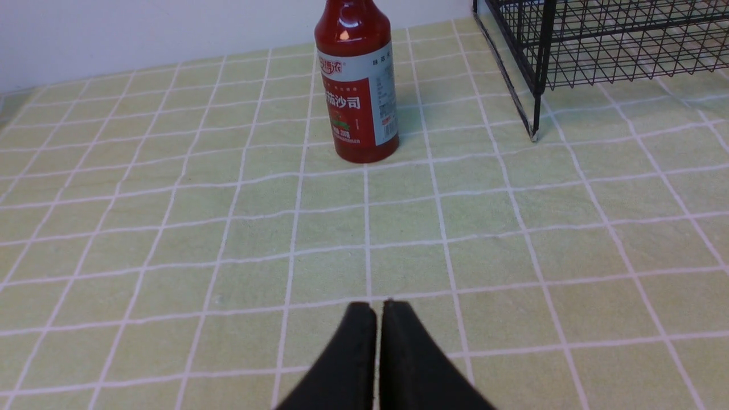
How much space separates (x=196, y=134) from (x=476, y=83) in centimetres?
24.7

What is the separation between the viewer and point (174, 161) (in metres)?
0.418

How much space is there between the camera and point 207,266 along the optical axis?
32.4 centimetres

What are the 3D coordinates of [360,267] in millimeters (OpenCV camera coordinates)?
(-4, 34, 310)

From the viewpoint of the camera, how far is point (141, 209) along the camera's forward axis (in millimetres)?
376

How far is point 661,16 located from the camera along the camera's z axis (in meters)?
0.483

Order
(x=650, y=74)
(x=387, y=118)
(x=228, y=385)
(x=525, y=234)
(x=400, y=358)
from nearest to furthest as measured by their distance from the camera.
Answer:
(x=400, y=358) < (x=228, y=385) < (x=525, y=234) < (x=387, y=118) < (x=650, y=74)

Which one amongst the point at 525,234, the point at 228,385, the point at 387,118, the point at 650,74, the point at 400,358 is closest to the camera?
the point at 400,358

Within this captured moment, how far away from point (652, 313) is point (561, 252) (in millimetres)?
56

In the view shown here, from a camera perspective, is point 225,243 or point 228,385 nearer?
point 228,385

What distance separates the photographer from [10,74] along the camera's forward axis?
21.89 inches

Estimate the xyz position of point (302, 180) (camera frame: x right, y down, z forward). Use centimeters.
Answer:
(-4.7, -2.3, 37.9)

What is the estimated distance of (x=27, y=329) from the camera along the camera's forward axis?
304mm

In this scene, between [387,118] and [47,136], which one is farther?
[47,136]

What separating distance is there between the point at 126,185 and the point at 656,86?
1.391ft

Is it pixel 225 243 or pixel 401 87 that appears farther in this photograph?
pixel 401 87

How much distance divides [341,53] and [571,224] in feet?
0.586

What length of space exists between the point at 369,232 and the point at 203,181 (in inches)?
5.76

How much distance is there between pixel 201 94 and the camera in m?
0.500

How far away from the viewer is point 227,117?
46.0 cm

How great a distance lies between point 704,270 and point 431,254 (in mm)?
147

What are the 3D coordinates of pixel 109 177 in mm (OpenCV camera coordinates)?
(-205, -27, 412)

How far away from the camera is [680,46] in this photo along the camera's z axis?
435 mm
